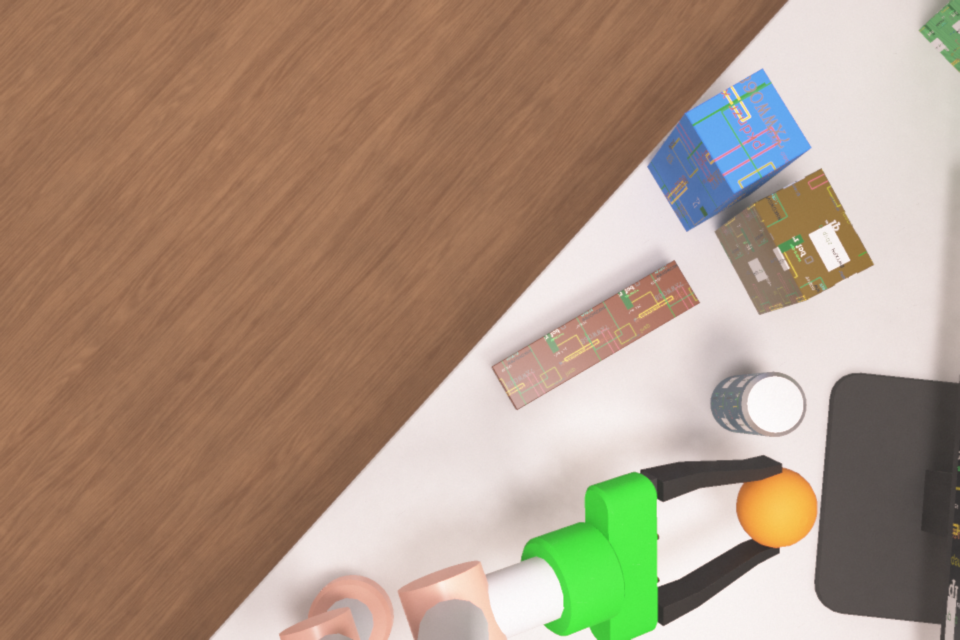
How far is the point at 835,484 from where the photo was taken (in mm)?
1043

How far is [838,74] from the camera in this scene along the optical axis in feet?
3.544

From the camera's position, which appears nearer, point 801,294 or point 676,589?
point 676,589

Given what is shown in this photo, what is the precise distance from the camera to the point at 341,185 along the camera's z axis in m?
1.806

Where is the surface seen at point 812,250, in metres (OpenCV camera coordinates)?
(0.266, -0.056, 0.914)

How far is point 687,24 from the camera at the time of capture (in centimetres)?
182.5

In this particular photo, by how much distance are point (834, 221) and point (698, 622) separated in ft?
1.270

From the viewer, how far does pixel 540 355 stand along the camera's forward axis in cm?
102.0

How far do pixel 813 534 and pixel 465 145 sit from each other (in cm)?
95.5

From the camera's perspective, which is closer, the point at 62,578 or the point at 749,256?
the point at 749,256

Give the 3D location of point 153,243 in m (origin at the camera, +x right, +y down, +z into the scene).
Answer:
(-0.514, -0.120, 1.799)

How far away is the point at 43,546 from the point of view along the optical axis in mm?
1765

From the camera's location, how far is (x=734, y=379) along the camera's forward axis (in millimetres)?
1004

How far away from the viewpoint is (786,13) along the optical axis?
108.5 centimetres

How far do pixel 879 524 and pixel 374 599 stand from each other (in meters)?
0.462

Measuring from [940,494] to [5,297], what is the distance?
140.6cm

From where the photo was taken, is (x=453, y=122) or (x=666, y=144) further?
(x=453, y=122)
